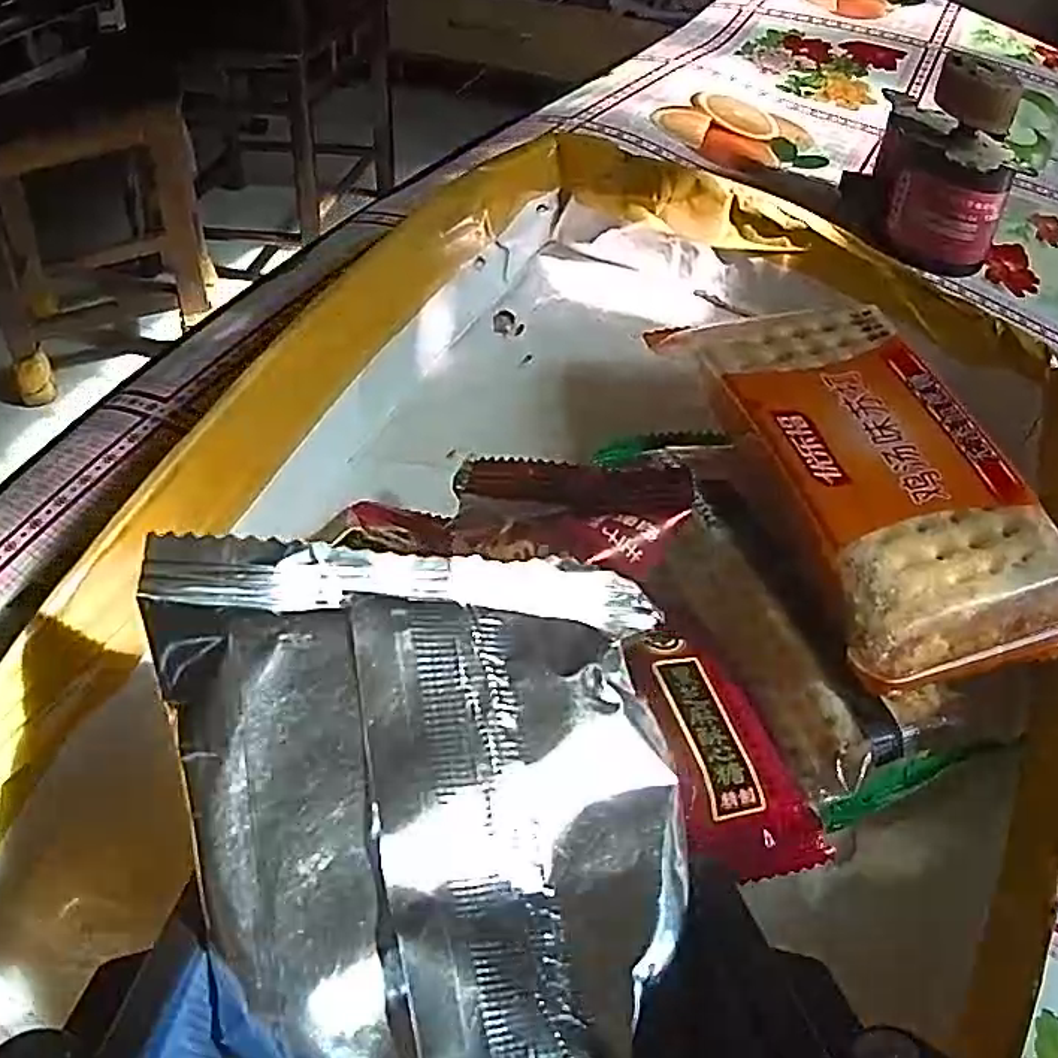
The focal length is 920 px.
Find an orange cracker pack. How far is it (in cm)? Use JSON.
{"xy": [942, 561], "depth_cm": 17.2}
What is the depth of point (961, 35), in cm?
42.5
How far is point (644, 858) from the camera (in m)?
0.10
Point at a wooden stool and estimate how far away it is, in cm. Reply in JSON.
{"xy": [45, 129], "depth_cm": 112.7}
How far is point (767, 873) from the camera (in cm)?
17.2
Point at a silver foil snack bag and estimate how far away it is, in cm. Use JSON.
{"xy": [428, 776], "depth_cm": 10.4}
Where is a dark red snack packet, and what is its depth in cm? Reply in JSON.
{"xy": [750, 816], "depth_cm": 16.9}
